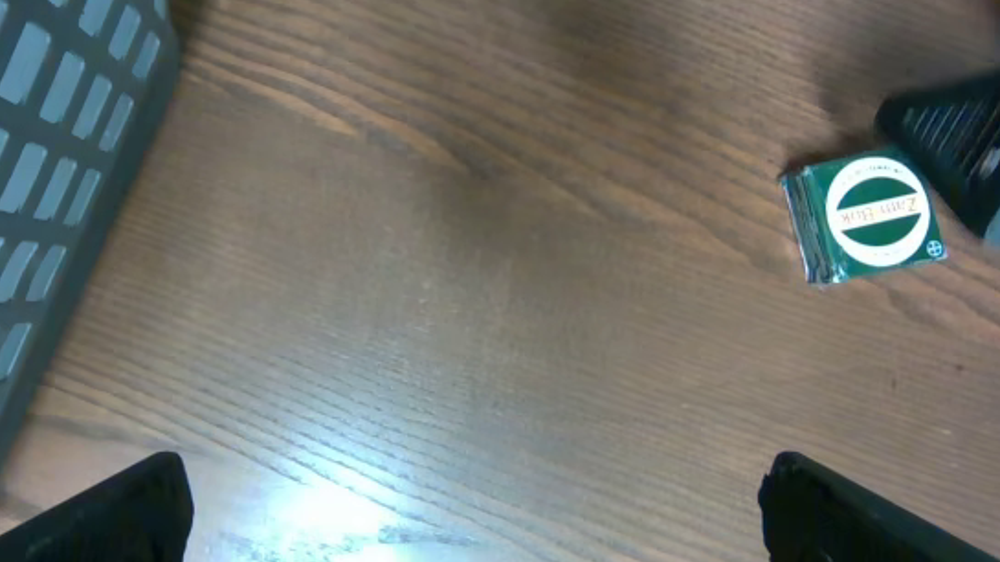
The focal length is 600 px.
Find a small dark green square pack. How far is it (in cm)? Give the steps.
Position in the image: (859, 202)
Opposite edges: (850, 156), (876, 271)
Size in pixels = √((876 − 850)² + (271 − 156)²) = 118 px
Actual size ≈ 6.0 cm
Depth = focal length × actual size / size in pixels = 600 × 6.0 / 118 = 30.5 cm
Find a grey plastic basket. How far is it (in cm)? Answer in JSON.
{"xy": [28, 43], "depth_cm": 19.5}
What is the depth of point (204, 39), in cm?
32.5
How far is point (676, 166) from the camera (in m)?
0.33
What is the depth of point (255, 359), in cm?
31.2
